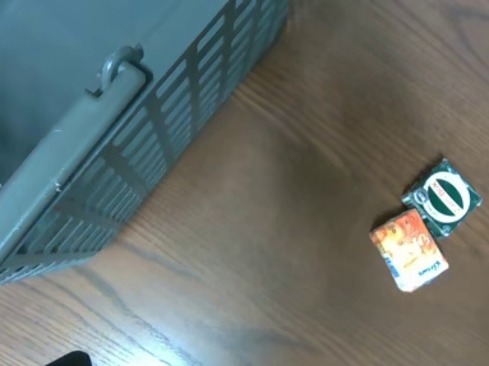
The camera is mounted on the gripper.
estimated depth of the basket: 6.7 in
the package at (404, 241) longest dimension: 3.0 in
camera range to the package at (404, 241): 16.9 in
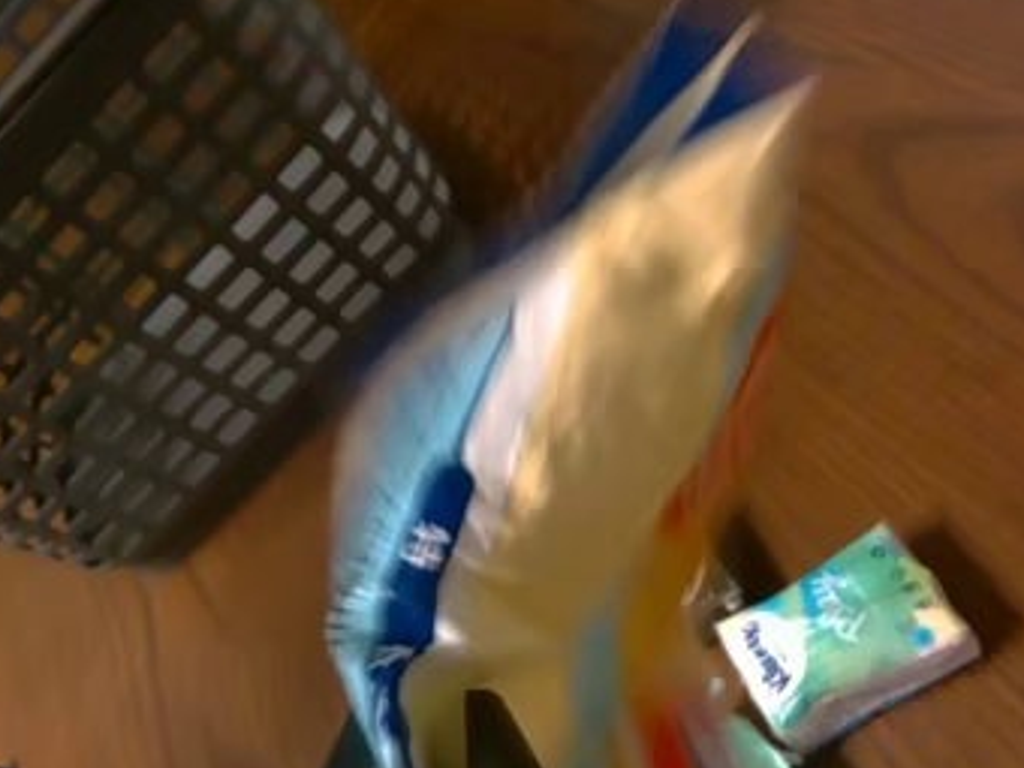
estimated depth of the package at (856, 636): 13.0 in
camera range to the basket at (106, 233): 18.9 in
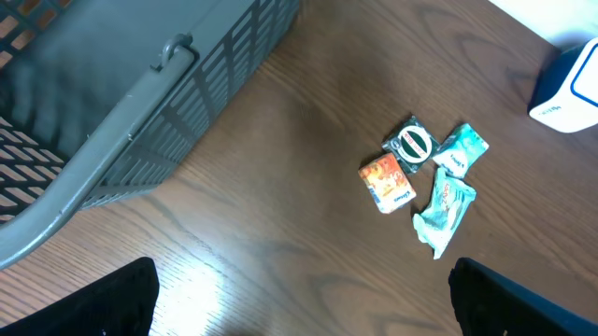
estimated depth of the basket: 15.4 in
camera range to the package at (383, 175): 16.9 in
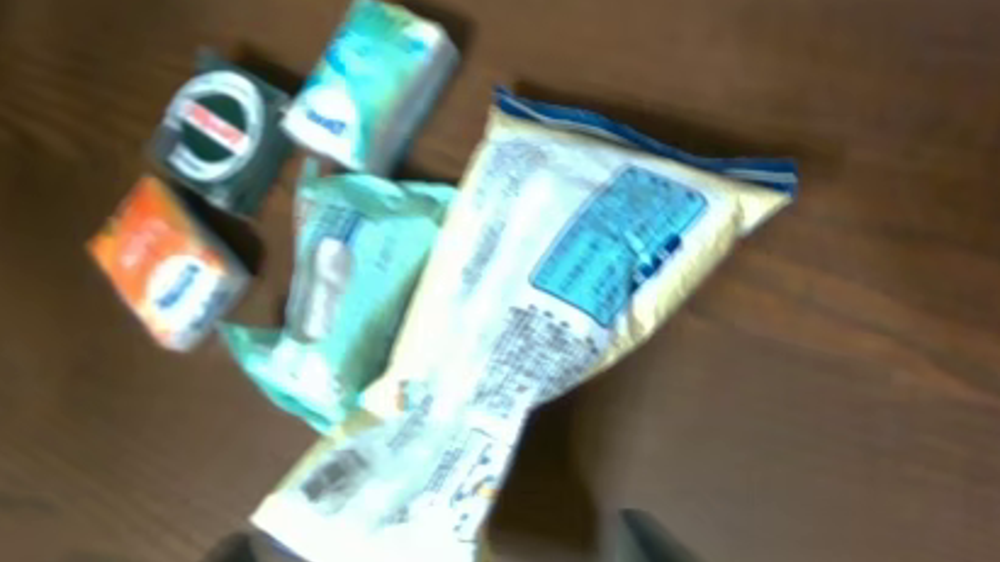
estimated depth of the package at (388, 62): 13.6 in
